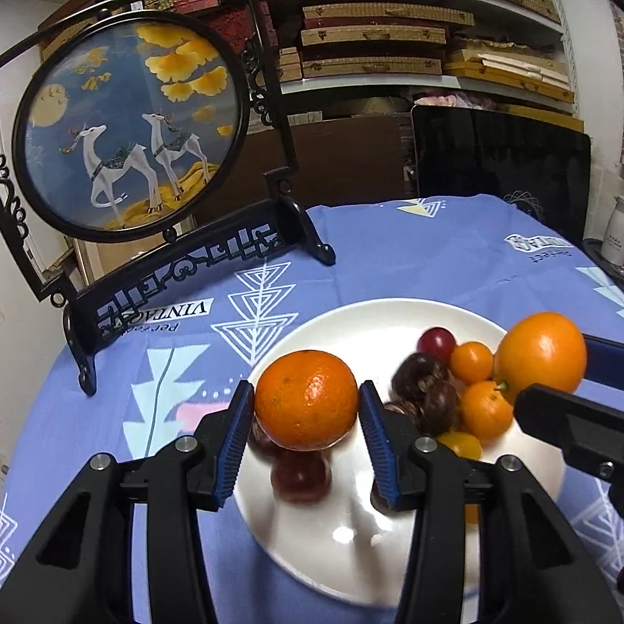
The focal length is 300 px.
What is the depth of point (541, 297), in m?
0.276
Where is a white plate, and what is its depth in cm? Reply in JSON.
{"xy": [347, 551], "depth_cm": 14.3}
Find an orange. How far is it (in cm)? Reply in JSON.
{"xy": [307, 390], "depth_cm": 10.9}
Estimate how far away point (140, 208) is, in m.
0.303
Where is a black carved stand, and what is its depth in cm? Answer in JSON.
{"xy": [97, 313], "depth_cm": 32.8}
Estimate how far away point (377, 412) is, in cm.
9.6
